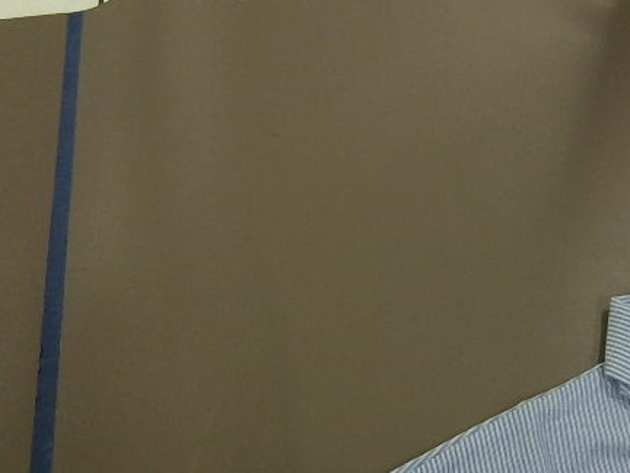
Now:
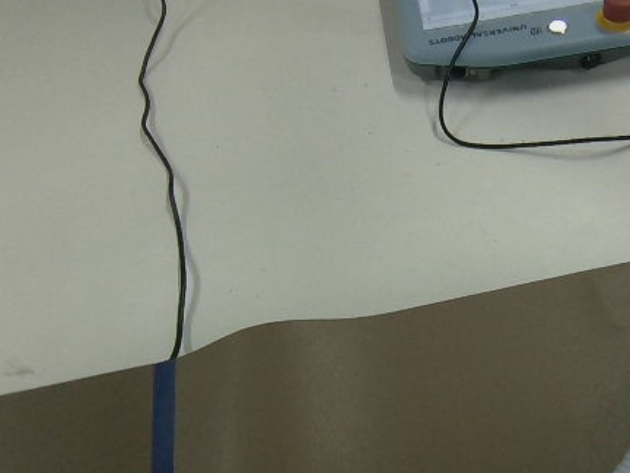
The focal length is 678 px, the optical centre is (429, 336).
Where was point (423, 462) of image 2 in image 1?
[247, 86]
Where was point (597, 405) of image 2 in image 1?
[370, 62]
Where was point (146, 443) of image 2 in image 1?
[59, 61]
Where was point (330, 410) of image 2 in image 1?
[188, 51]
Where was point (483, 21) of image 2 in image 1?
out of view
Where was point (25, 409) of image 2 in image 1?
out of view
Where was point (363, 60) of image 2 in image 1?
out of view
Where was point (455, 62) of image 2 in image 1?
out of view
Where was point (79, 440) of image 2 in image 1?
[11, 56]
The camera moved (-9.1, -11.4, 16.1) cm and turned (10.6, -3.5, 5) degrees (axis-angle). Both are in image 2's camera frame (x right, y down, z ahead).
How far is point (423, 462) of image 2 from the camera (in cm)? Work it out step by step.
Match in image 1: (247, 86)
Lens distortion: small
With the camera's turn undone = (247, 86) rotated by (-10.6, 3.5, -5) degrees = (284, 237)
Shift in y = 237 - 462 = -225 px
Pixels from centre = 237 - 336 = -99 px
Depth = (focal length * move down - pixels from centre * move ahead) / shift = (678 * (-11.4) - (-99) * 16.1) / (-225) = (-7729.2 - (-1593.9)) / (-225) = -6135.3 / (-225) = 27.3 cm
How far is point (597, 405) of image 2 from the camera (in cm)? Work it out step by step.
Match in image 1: (370, 62)
Lens distortion: small
With the camera's turn undone = (370, 62) rotated by (-10.6, 3.5, -5) degrees = (397, 204)
Shift in y = 204 - 405 = -201 px
Pixels from centre = 204 - 336 = -132 px
Depth = (focal length * move down - pixels from centre * move ahead) / shift = (678 * (-11.4) - (-132) * 16.1) / (-201) = (-7729.2 - (-2125.2)) / (-201) = -5604 / (-201) = 27.9 cm
